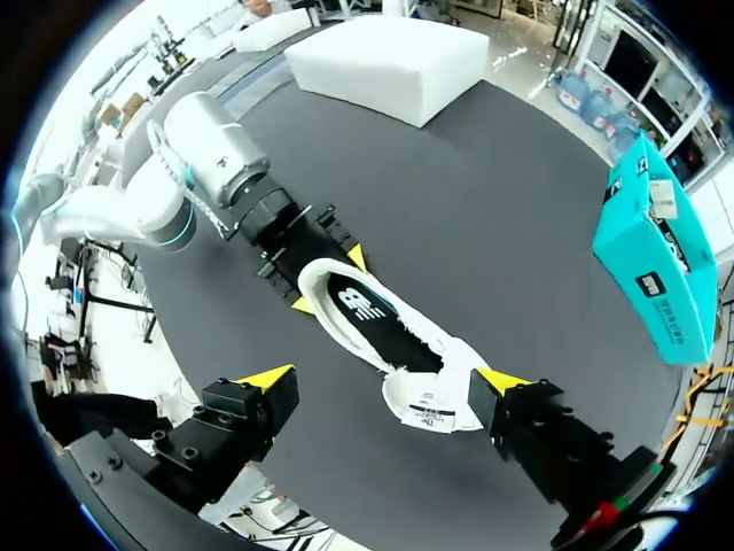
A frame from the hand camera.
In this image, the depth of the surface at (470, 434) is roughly 28.0 cm.
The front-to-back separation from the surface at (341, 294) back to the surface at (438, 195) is 6.2 cm.
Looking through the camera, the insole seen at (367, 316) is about 28.9 cm away.
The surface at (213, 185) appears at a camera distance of 22.3 cm.
